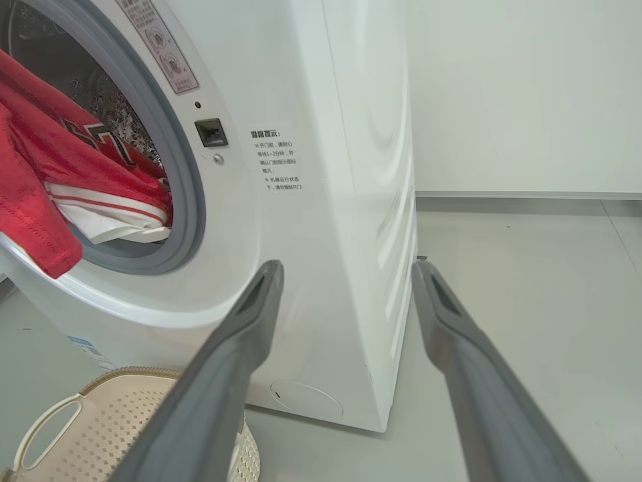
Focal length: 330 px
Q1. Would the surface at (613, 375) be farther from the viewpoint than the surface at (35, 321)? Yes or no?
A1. no

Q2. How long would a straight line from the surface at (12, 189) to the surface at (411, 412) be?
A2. 0.560 m

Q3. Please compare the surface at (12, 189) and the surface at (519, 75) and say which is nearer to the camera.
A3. the surface at (12, 189)

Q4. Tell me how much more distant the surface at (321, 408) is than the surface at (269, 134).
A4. 0.240 m

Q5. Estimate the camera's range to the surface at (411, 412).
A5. 0.516 m

